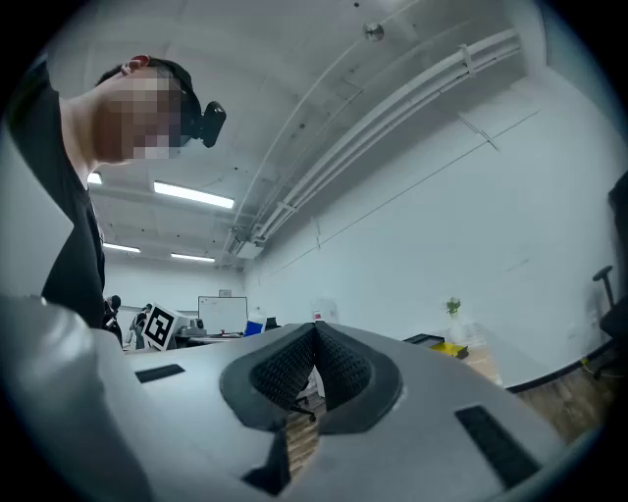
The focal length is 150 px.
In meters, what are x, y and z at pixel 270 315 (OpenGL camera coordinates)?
(-1.081, -1.569, -3.360)

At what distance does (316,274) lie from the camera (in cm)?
231.2

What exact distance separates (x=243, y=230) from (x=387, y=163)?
10.647 ft

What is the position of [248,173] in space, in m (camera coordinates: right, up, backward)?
(-1.243, 1.464, -2.473)

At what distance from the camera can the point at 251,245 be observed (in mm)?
3406

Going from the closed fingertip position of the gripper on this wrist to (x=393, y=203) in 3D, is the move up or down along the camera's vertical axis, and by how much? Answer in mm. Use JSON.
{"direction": "up", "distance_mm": 578}

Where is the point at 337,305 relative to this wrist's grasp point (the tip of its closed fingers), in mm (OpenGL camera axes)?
(306, -685, -1813)

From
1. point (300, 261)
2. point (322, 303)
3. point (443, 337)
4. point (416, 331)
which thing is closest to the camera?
point (443, 337)

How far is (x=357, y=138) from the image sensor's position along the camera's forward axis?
1.400 meters

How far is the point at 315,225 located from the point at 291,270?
0.989m

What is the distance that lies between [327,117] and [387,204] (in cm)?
174.9

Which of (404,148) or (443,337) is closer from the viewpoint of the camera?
(443,337)

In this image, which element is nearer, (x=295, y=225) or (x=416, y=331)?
(x=416, y=331)

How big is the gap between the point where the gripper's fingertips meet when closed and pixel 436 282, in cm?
147.9

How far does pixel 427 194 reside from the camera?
1.214 meters

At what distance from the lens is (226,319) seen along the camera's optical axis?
118.90 inches

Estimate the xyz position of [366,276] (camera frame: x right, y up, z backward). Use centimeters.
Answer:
(59.9, -29.4, -165.7)

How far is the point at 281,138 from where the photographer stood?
2.093m

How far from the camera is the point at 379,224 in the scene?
63.33 inches

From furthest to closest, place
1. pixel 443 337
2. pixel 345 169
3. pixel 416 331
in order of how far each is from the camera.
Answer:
pixel 345 169 → pixel 416 331 → pixel 443 337

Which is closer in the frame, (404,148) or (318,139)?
(404,148)

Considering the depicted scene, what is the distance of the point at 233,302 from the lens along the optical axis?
3290mm

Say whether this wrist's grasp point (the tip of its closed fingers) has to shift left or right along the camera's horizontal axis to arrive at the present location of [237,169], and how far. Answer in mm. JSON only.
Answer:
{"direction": "left", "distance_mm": 1399}

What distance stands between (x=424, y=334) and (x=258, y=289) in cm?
406.3

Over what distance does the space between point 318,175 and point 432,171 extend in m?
1.422

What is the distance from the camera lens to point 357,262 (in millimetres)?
1772

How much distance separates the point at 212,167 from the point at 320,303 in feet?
9.582
